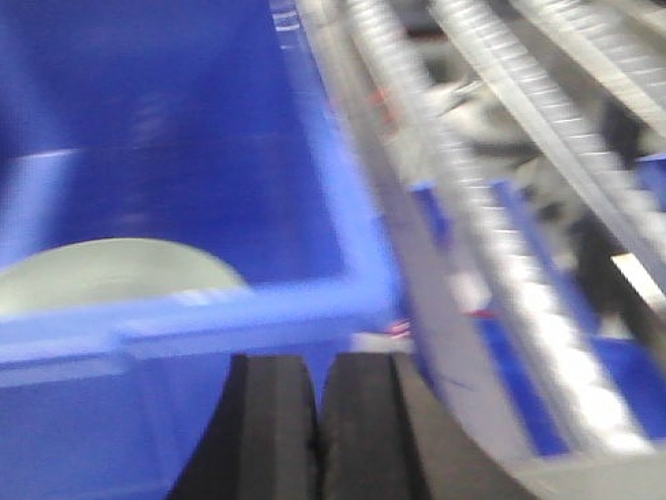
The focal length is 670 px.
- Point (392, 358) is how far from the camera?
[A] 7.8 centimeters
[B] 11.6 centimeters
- B
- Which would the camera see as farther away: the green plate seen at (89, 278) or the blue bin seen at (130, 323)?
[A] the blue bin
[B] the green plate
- B
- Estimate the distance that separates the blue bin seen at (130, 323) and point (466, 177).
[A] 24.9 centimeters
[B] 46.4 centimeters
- B
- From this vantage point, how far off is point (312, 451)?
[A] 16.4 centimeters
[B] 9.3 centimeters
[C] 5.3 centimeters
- B
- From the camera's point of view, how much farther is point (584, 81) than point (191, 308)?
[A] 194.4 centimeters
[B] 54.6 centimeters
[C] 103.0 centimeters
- B
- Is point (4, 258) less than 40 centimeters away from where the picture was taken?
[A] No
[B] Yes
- A
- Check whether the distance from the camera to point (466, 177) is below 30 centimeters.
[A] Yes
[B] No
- B
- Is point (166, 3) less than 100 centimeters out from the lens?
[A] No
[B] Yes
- B
